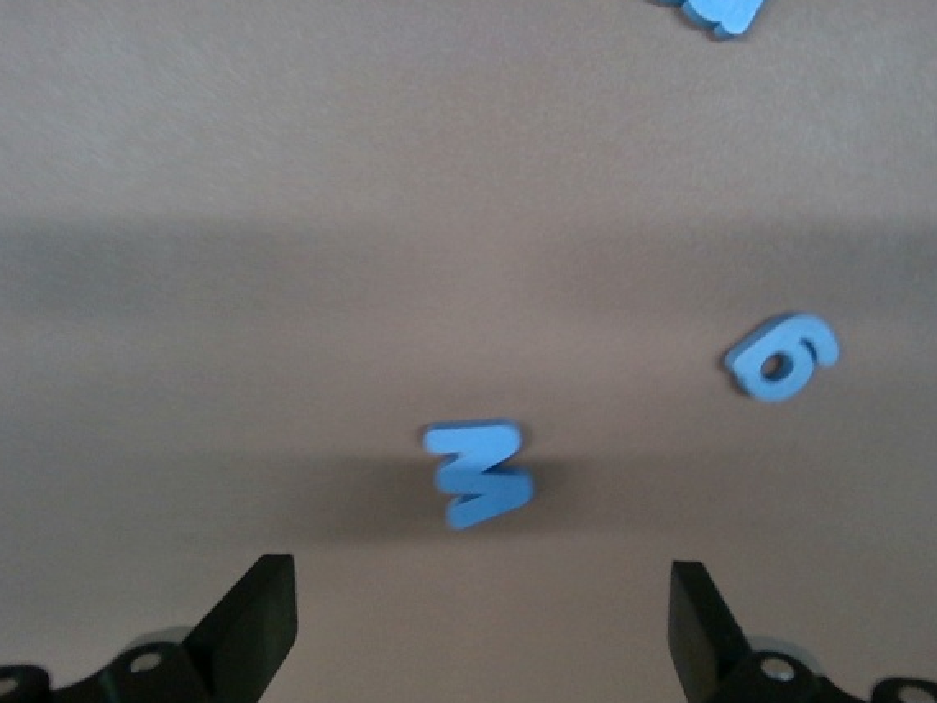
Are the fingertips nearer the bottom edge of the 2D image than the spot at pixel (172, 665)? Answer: no
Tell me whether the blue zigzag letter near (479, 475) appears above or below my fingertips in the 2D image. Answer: above
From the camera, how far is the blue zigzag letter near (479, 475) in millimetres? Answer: 222
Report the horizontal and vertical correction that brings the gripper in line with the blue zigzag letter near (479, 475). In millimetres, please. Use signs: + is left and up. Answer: 5, 14
